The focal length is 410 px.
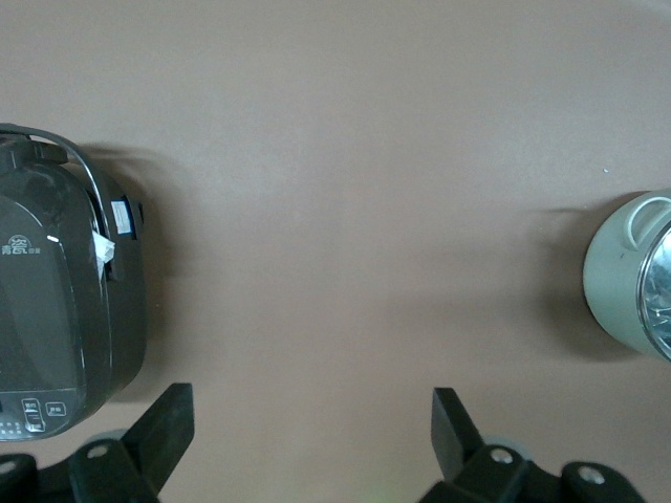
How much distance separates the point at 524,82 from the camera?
60.2 centimetres

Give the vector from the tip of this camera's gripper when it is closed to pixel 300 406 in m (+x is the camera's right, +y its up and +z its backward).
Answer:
(-0.053, -0.186, -0.507)

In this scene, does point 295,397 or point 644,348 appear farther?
point 295,397

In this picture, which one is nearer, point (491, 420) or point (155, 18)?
point (155, 18)

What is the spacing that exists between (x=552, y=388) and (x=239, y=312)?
523 millimetres

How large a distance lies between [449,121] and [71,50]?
579 mm

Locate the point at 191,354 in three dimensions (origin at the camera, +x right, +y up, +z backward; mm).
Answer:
(-242, -162, -664)

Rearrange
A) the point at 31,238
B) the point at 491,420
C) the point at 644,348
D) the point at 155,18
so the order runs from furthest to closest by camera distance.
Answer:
the point at 491,420 > the point at 155,18 > the point at 644,348 > the point at 31,238

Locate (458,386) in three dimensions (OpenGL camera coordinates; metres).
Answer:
(0.196, -0.213, -0.661)

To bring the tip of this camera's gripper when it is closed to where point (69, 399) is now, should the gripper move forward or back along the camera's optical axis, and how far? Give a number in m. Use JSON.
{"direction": "forward", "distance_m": 0.326}

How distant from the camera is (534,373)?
656 mm

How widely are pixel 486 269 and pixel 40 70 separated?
2.460 feet

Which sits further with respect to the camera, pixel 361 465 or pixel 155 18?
pixel 361 465

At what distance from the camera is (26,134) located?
1.640ft

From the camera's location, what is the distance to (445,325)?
0.649 m

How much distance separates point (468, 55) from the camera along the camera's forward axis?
0.599 m

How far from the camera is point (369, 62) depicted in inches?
23.73

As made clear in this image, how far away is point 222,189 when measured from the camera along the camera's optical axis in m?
0.630

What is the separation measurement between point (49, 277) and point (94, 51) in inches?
14.30

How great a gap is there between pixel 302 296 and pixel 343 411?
0.205 m

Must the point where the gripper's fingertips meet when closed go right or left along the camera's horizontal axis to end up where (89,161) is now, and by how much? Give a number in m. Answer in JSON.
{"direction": "left", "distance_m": 0.299}

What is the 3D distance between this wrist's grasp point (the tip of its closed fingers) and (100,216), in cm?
45.6

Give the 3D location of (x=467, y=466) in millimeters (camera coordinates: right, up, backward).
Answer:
(34, -56, -108)

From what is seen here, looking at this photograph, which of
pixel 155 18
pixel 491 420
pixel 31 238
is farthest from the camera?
pixel 491 420

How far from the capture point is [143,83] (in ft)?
2.008

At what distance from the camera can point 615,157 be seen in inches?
24.07

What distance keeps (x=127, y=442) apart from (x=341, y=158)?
0.549 m
